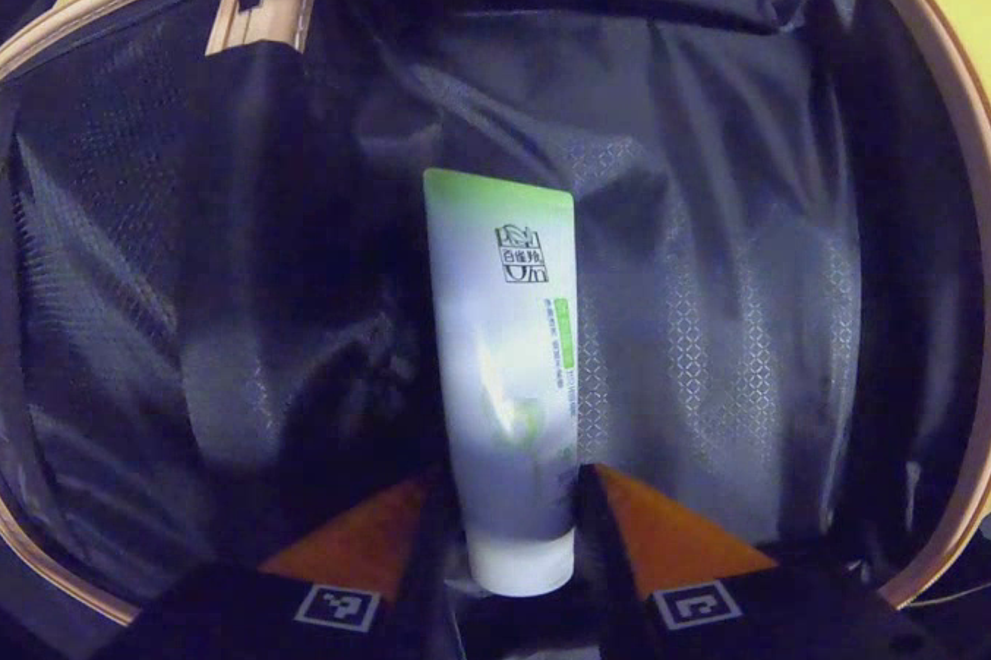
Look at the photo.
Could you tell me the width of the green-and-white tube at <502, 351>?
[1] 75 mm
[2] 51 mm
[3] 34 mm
3
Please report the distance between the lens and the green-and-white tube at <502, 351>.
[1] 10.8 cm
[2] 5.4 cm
1
